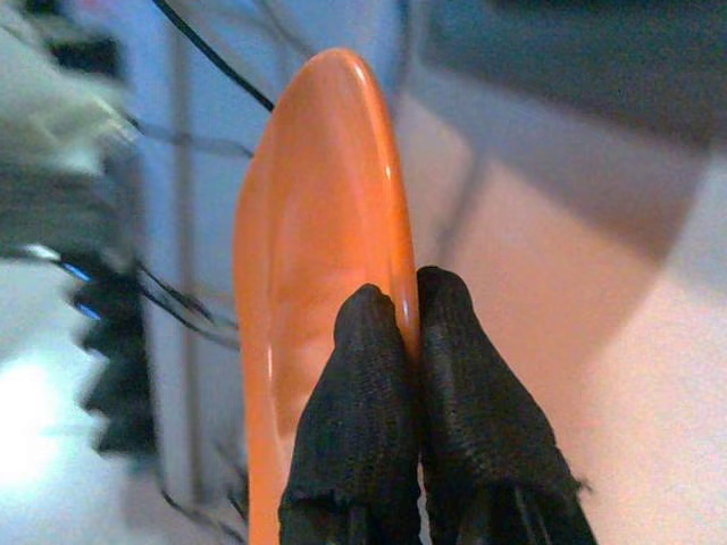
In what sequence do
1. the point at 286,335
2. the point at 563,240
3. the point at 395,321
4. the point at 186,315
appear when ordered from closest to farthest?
the point at 395,321, the point at 563,240, the point at 286,335, the point at 186,315

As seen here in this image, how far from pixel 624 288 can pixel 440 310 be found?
9.9cm

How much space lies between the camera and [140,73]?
37.7cm

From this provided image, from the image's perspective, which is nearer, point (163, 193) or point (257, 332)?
point (257, 332)

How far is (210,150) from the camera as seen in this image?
424mm

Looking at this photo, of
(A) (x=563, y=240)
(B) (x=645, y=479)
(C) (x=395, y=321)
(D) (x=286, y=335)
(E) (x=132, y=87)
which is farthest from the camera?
(E) (x=132, y=87)

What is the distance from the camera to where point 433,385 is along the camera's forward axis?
6.7cm

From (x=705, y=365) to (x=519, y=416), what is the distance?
0.286ft

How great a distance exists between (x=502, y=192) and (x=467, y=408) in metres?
0.189

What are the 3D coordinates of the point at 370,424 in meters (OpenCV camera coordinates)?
(0.000, 0.020, 0.061)

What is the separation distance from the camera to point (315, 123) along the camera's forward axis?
0.149 m

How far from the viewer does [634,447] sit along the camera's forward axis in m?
0.138

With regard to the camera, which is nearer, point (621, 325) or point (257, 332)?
point (621, 325)

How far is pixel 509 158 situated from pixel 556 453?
0.191m

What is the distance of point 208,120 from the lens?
0.410m

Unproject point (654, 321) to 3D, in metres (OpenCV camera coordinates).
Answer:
(0.085, 0.013, 0.134)

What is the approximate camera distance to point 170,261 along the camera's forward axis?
0.467 metres

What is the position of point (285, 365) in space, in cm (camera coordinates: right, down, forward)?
(-3.8, 4.1, 21.2)

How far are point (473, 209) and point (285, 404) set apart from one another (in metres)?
0.150

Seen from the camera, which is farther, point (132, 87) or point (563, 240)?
point (132, 87)

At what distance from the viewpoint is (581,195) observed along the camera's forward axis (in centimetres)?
17.0

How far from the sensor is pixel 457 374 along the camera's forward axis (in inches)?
2.58
